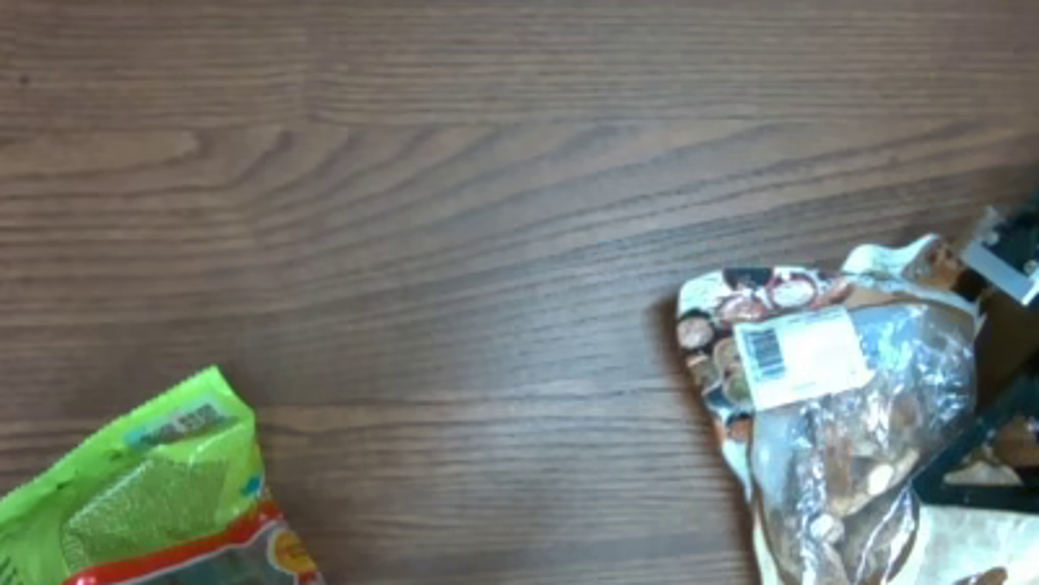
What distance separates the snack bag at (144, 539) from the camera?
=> Approx. 30.8 centimeters
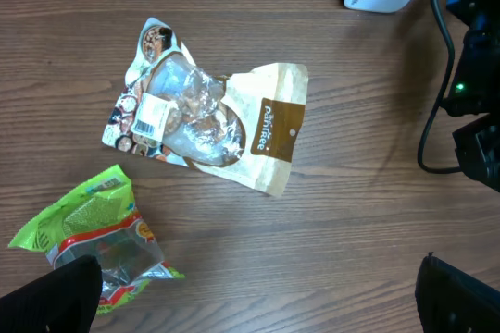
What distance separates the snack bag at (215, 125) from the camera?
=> Approx. 35.6 centimeters
